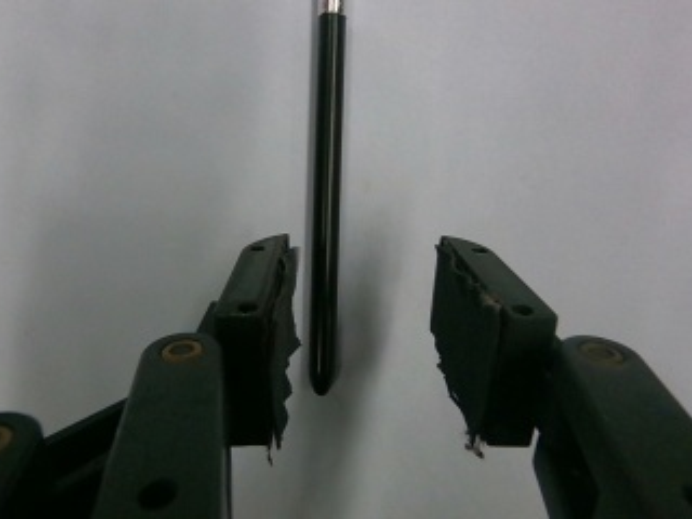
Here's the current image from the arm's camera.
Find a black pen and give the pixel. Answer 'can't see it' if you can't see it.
column 327, row 195
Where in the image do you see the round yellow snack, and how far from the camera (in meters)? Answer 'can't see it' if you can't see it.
can't see it
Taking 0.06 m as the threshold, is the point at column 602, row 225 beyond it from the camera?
yes
